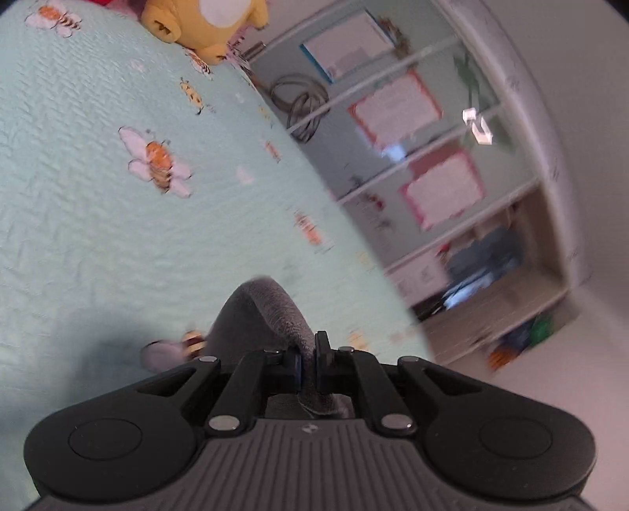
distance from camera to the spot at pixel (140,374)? Roughly 0.207 m.
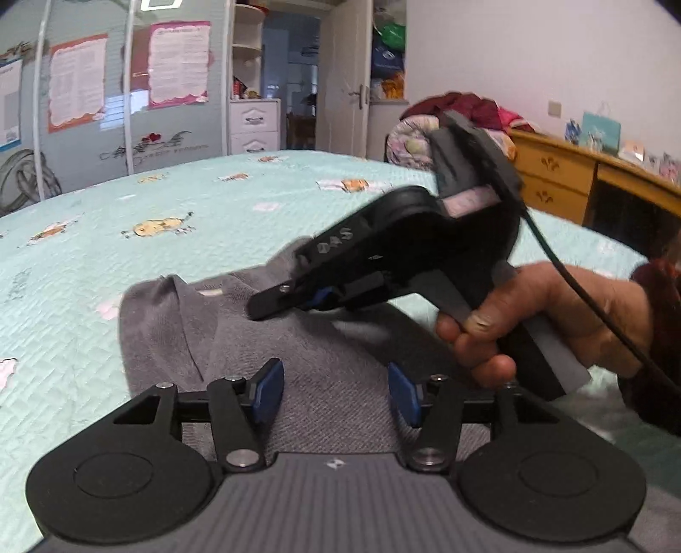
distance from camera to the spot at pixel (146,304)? Roughly 0.262 m.
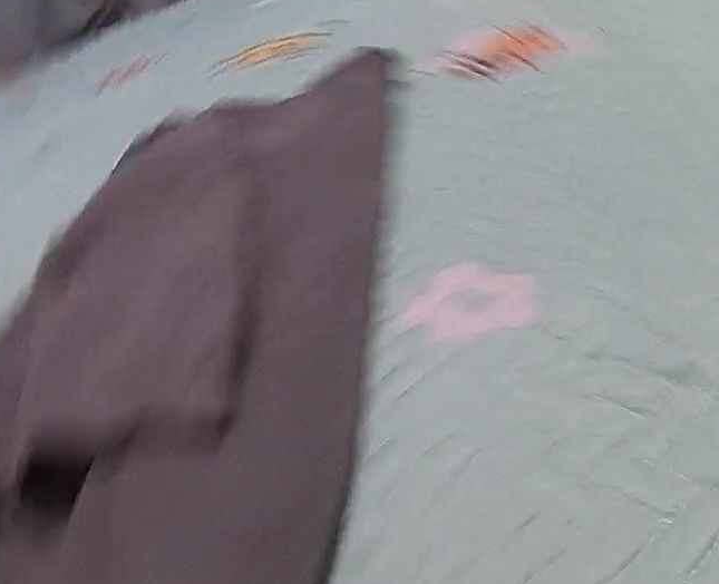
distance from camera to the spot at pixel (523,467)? Roughly 0.222 m.
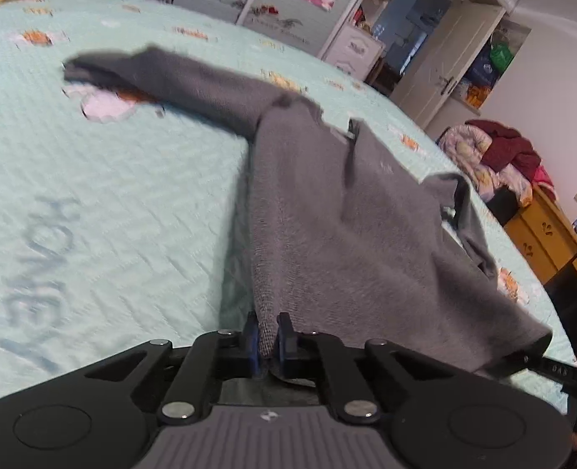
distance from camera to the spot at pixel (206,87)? Roughly 0.336 m.
